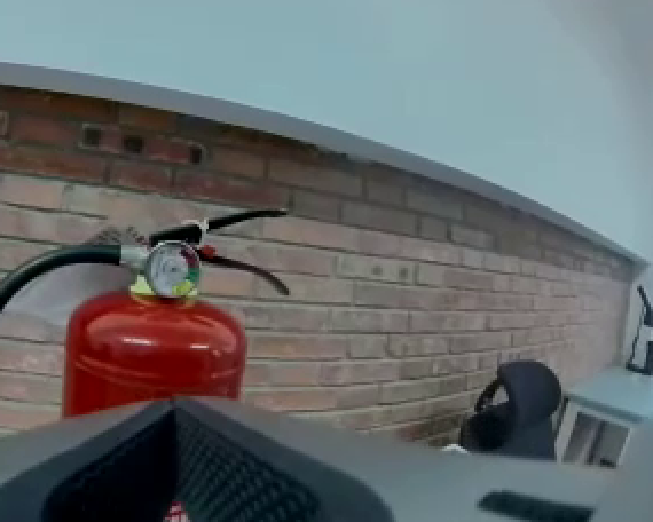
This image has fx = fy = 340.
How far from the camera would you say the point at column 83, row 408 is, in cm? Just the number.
16.7

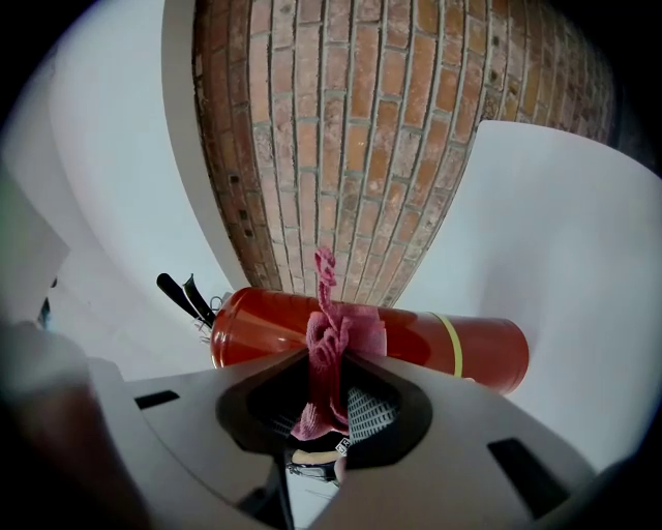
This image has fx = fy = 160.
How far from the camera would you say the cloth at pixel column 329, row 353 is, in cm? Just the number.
9.5

